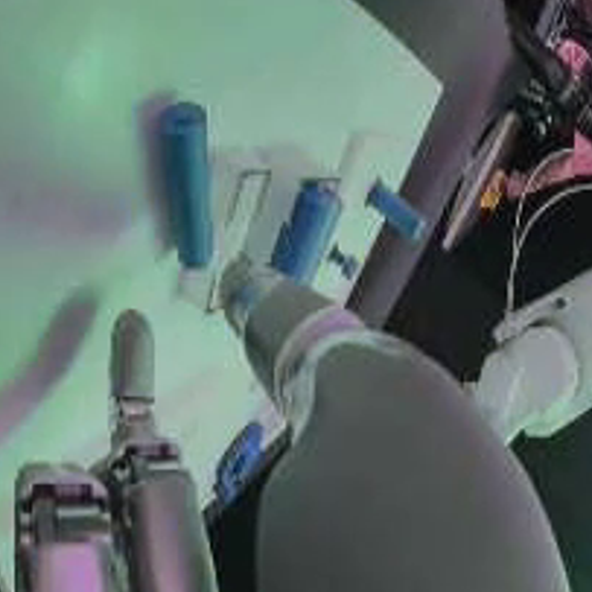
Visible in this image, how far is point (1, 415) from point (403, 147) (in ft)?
1.070

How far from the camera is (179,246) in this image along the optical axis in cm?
13.9

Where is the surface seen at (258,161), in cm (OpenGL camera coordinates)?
(-1.4, 4.2, -15.4)

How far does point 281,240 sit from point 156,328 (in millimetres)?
65

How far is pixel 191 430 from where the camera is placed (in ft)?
0.807

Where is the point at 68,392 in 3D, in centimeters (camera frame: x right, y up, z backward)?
(-8.7, -2.7, -13.1)

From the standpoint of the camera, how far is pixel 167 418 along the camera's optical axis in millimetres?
210

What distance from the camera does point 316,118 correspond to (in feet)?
0.641

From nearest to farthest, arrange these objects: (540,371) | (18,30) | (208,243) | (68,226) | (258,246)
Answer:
(18,30) < (68,226) < (208,243) < (258,246) < (540,371)

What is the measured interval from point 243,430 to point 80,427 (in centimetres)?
22.1

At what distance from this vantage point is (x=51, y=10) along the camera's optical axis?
2.87 inches

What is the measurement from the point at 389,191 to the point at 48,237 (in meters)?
0.240

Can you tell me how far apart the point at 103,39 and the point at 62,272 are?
57 millimetres

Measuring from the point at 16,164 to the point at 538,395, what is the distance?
0.439 metres

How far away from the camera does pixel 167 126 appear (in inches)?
4.48

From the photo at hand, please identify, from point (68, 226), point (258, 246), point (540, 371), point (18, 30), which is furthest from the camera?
point (540, 371)

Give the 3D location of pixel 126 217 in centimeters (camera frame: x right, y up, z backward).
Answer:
(-5.4, 2.3, -12.2)

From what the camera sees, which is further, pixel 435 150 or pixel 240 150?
pixel 435 150

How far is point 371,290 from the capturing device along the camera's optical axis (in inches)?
20.87

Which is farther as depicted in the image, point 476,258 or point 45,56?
point 476,258

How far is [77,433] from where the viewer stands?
0.145 meters

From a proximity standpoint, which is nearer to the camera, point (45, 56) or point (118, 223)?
point (45, 56)

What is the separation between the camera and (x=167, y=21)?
103mm
